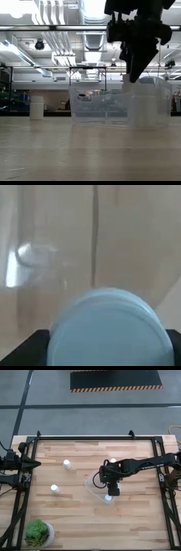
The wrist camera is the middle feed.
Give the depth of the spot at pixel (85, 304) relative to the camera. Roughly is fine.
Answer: Around 4 inches.
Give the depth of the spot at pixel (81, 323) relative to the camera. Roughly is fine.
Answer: Around 4 inches.
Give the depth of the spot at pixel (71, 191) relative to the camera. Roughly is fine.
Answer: Around 8 inches.
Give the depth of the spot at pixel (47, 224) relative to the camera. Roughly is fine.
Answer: Around 8 inches.
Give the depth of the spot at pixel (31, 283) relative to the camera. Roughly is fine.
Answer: Around 8 inches.
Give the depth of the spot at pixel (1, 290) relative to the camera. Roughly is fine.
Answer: Around 8 inches.
